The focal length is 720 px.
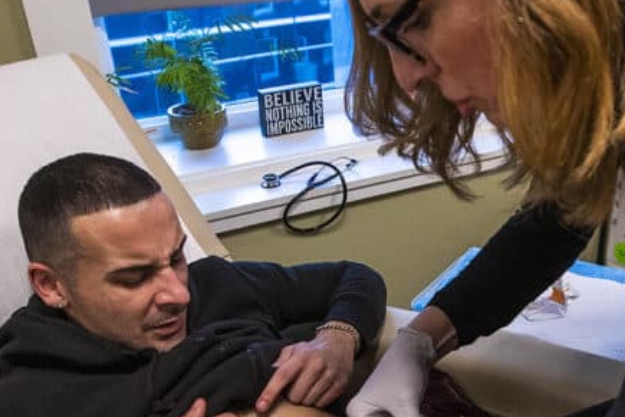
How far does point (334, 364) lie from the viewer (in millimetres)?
1156

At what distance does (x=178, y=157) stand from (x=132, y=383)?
1.02 metres

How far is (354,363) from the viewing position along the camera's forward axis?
1.24m

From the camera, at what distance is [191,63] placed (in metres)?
1.89

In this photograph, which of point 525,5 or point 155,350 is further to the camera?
point 155,350

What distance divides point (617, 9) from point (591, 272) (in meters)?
1.43

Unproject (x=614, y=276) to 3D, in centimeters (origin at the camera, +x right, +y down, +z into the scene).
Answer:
(81, 18, 182)

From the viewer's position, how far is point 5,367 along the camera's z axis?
3.53 feet

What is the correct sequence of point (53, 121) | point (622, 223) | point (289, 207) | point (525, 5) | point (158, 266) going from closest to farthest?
point (525, 5)
point (622, 223)
point (158, 266)
point (53, 121)
point (289, 207)

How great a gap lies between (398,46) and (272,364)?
2.03ft

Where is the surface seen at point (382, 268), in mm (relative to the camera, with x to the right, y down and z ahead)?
(208, 174, 2057)

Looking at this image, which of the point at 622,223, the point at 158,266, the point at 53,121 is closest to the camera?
the point at 622,223

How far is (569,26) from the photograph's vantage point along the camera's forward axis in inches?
22.1

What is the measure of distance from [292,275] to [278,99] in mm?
799

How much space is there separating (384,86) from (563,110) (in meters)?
0.37

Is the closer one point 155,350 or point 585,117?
point 585,117

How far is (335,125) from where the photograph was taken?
2.24 meters

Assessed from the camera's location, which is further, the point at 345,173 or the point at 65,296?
the point at 345,173

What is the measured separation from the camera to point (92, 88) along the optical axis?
149cm

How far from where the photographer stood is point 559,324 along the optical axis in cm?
161

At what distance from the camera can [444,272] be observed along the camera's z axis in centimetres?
205

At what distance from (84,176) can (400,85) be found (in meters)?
0.49

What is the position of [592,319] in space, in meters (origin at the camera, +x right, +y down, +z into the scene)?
(0.67, 0.26, 1.62)
